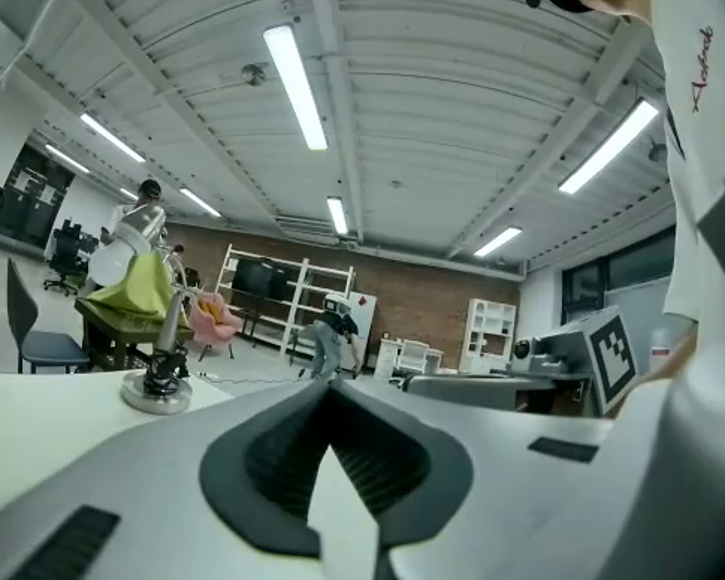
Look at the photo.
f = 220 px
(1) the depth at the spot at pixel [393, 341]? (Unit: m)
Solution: Approximately 4.41 meters.
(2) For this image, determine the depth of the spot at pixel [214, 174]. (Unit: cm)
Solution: Approximately 308 centimeters.
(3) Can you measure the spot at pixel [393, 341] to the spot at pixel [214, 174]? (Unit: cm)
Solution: Looks like 458 centimeters.
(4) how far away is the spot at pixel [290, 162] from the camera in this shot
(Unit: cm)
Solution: 269 centimeters from the camera.
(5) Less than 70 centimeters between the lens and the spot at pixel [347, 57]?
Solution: Nope
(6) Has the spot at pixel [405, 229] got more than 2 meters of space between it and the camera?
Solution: Yep
